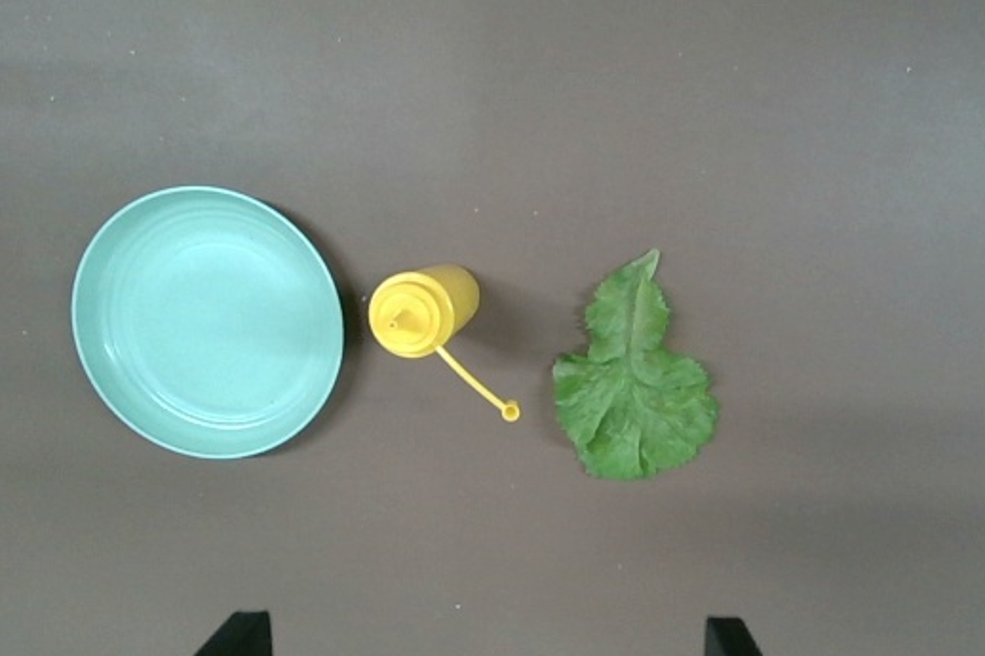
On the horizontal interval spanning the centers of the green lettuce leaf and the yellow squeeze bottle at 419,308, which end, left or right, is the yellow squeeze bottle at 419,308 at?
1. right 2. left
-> 2
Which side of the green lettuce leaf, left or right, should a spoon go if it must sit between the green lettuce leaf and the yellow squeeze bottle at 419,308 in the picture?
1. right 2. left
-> 2
